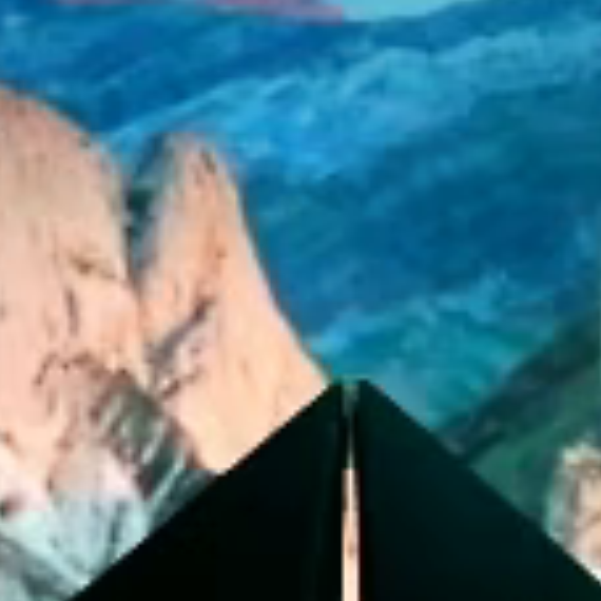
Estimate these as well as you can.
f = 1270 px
<question>Give me the range from the camera to the spot at 577,334.
A. 6.8 centimetres
B. 28.3 centimetres
C. 57.8 centimetres
D. 13.9 centimetres</question>
<answer>C. 57.8 centimetres</answer>
<question>Please tell me the depth of the spot at 598,340 as seen from the camera.
A. 96.4 centimetres
B. 57.7 centimetres
C. 161.2 centimetres</question>
<answer>B. 57.7 centimetres</answer>
<question>Quick one: depth of the spot at 524,424?
A. 55.8 centimetres
B. 515.1 centimetres
C. 117.1 centimetres
D. 245.6 centimetres</question>
<answer>A. 55.8 centimetres</answer>
<question>Find the distance between the spot at 577,334 and the spot at 355,329.
A. 10.2 centimetres
B. 2.5 centimetres
C. 5.1 centimetres</question>
<answer>A. 10.2 centimetres</answer>
<question>Using depth, how far is the spot at 598,340 from the spot at 524,424?
A. 5.5 centimetres
B. 9.2 centimetres
C. 15.3 centimetres</question>
<answer>A. 5.5 centimetres</answer>
<question>Guess how far the spot at 355,329 is from the lens.
A. 57.5 centimetres
B. 27.5 centimetres</question>
<answer>A. 57.5 centimetres</answer>
